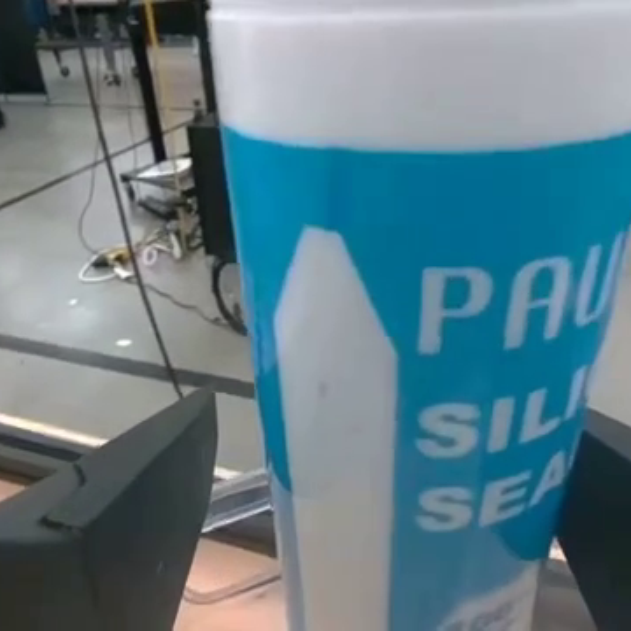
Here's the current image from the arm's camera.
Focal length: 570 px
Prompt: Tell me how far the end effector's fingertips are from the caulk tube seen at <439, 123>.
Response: 7.2 centimetres

